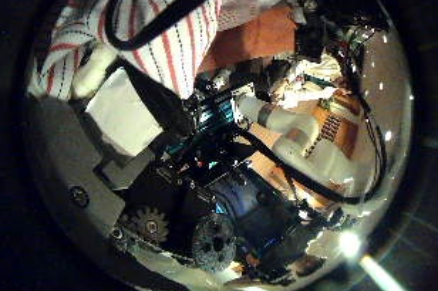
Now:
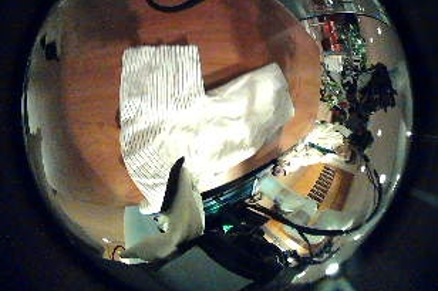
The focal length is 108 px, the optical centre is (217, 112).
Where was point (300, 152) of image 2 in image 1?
[294, 84]
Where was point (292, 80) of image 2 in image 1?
out of view
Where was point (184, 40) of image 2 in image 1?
out of view
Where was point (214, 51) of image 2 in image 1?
out of view
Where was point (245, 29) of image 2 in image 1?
out of view
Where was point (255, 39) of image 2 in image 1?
out of view
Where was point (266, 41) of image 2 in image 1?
out of view
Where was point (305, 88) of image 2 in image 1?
out of view
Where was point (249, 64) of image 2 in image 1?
out of view
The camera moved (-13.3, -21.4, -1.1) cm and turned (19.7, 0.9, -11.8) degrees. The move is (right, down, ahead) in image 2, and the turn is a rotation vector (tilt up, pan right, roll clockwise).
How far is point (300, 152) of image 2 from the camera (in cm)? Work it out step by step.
Same point in image 1: (294, 84)
Lens distortion: too large to triangulate
Depth ~ 84.5 cm
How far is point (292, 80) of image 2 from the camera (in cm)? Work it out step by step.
Same point in image 1: out of view, so can't triangulate
Depth ~ 33.9 cm
